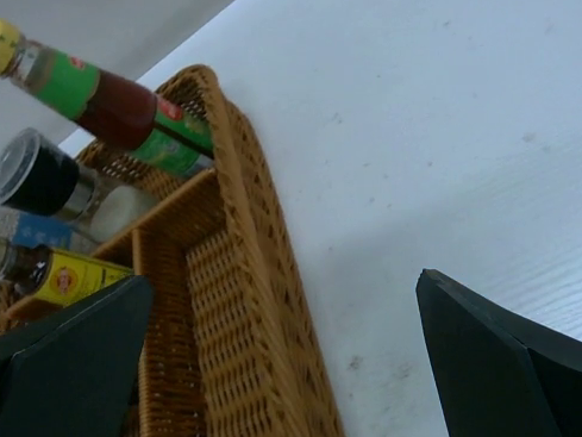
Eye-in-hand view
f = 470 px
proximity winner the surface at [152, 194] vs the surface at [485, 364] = The surface at [485, 364]
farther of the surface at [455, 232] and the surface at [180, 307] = The surface at [180, 307]
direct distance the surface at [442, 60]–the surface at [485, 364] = 29.0 centimeters
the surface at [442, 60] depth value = 33.6 centimeters
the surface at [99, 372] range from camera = 11.1 centimeters
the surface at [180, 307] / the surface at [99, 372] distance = 25.2 centimeters
